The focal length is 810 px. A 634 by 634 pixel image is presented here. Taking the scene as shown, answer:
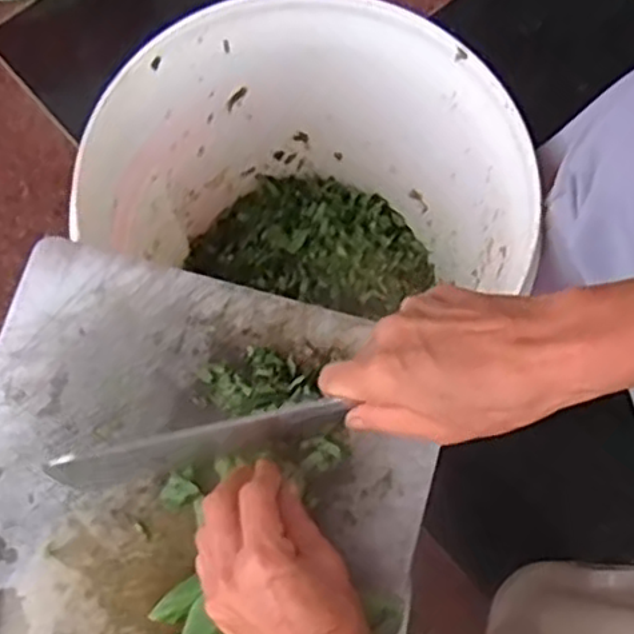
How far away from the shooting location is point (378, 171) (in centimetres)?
78.2

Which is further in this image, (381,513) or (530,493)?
(530,493)

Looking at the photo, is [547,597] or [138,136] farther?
[547,597]

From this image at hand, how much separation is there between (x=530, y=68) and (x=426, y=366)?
0.71 metres

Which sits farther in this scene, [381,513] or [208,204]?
[208,204]

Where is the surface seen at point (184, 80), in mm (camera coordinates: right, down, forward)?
(-101, -180, 632)

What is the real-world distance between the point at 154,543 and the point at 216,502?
0.248 ft

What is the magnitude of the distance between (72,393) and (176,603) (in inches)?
5.59

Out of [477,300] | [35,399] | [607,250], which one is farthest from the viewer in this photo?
[35,399]

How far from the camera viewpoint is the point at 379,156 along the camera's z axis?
76.1cm

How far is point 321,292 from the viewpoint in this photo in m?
0.75

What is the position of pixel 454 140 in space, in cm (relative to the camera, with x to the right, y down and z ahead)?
(11.1, -14.1, 66.0)

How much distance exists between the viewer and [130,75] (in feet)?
1.92

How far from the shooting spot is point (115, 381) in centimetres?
49.9

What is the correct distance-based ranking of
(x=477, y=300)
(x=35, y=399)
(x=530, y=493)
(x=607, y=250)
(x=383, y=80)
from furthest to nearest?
1. (x=530, y=493)
2. (x=383, y=80)
3. (x=35, y=399)
4. (x=607, y=250)
5. (x=477, y=300)

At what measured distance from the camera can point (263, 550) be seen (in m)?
0.39

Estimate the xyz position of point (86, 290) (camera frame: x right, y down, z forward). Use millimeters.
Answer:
(-144, -16, 512)

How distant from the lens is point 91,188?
0.58 metres

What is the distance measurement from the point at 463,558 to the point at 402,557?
1.096 ft

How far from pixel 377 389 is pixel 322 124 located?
42.9 centimetres

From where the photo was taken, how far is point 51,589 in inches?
18.22

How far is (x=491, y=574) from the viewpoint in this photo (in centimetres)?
77.5

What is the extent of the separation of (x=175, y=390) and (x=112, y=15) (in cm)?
82.5
